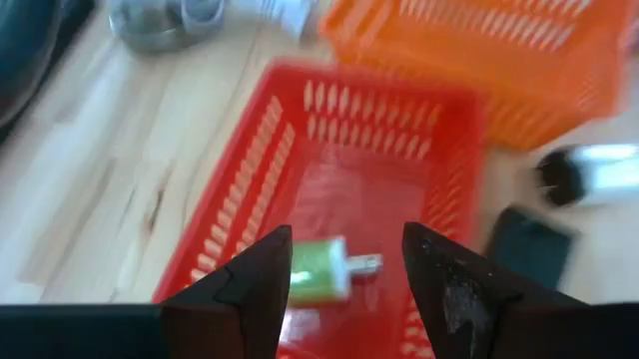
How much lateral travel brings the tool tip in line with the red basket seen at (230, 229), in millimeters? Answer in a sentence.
The left/right gap between the gripper fingers and the red basket seen at (230, 229) measures 56 mm left.
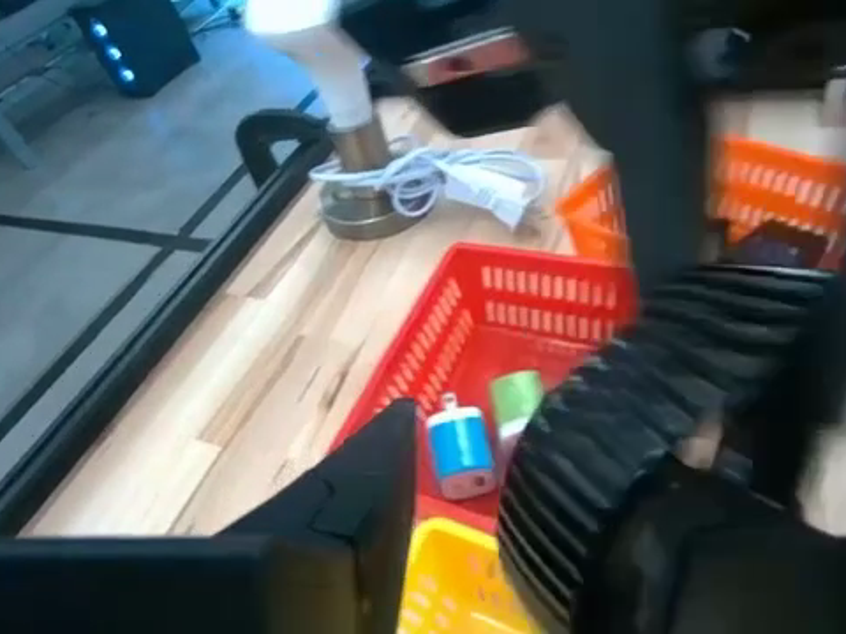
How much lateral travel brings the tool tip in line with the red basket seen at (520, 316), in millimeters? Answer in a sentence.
The left/right gap between the gripper fingers and the red basket seen at (520, 316) measures 41 mm right.
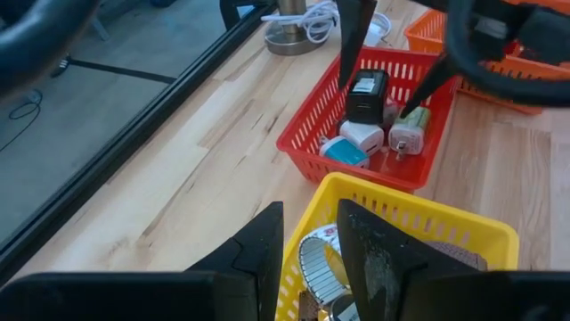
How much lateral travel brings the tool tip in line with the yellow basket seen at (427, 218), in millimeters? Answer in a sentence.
The left/right gap between the gripper fingers and the yellow basket seen at (427, 218) measures 78 mm right.
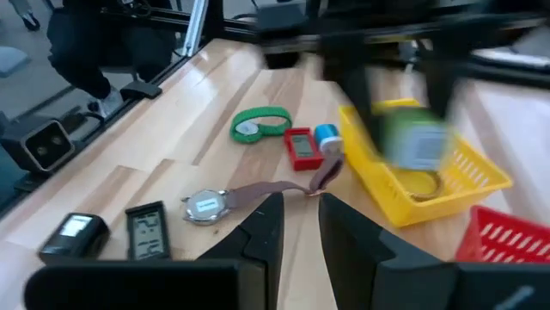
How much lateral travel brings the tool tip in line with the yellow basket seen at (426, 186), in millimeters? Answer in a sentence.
The left/right gap between the gripper fingers and the yellow basket seen at (426, 186) measures 163 mm right.
